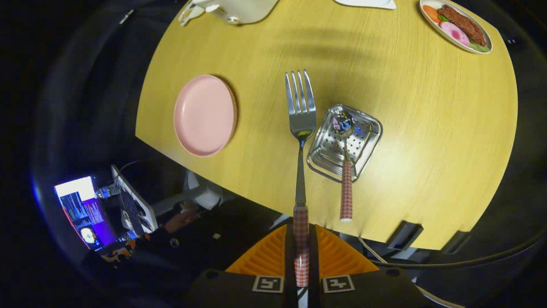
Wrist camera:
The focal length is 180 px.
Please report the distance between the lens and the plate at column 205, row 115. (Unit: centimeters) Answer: 41.5 centimeters.
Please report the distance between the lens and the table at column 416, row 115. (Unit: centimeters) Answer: 23.3 centimeters.
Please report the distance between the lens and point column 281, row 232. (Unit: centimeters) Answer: 12.4 centimeters.
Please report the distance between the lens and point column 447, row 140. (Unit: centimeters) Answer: 21.2 centimeters.
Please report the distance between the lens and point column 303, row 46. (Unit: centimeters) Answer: 29.9 centimeters.
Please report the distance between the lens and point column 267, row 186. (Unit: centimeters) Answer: 37.8 centimeters.
